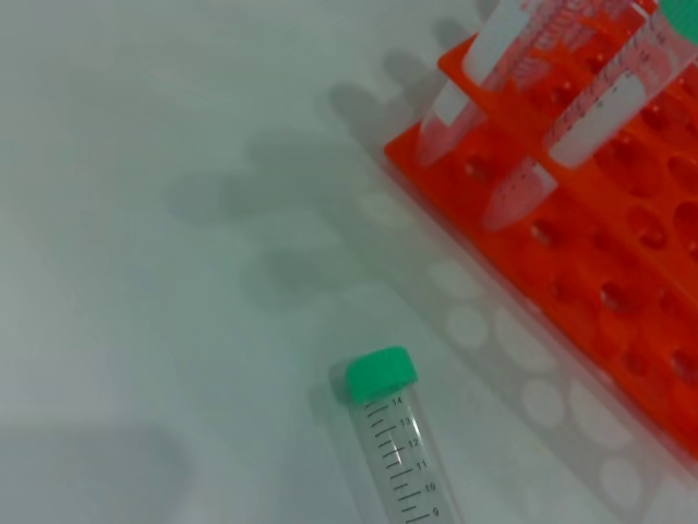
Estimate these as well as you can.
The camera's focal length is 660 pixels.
**Question:** Would you say pixel (256, 112) is behind pixel (130, 213), depth-wise, from the camera's view? Return a boolean.
**Answer:** true

**Question:** More than 0.1 meters between the camera and pixel (181, 182)? Return a boolean.
**Answer:** true

**Question:** Along the viewing direction, how far away is pixel (462, 177)? Tell me briefly.
**Answer:** Close to 0.251 meters.

